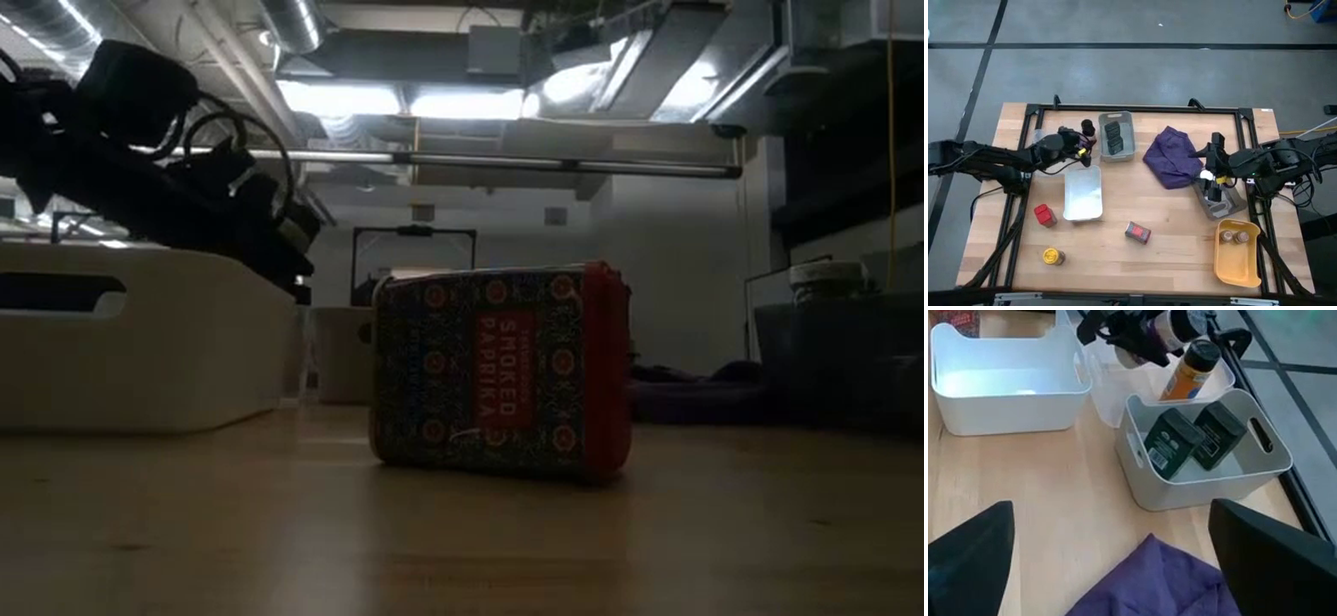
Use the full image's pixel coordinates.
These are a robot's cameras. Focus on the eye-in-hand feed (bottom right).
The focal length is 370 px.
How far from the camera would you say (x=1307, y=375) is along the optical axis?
267.3cm

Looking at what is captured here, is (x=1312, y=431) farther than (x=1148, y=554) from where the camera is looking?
Yes

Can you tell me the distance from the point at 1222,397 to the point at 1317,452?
6.065 ft

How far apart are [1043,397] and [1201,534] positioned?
265mm

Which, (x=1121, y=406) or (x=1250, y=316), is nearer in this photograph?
(x=1121, y=406)

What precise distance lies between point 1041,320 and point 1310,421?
206.9cm

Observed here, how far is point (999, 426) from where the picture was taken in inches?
18.01

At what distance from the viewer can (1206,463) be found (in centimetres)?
54.2

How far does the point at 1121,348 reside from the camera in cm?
47.6

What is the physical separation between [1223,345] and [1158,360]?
31.9cm

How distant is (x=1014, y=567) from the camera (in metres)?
0.39

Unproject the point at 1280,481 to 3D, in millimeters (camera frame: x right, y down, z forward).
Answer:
(216, 27, 588)

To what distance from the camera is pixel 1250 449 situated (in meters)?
0.55

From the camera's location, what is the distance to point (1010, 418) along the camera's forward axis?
44.8 cm

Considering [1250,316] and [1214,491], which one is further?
[1250,316]

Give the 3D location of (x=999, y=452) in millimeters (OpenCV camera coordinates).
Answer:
(-177, -14, 467)

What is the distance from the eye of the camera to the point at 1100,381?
605 millimetres
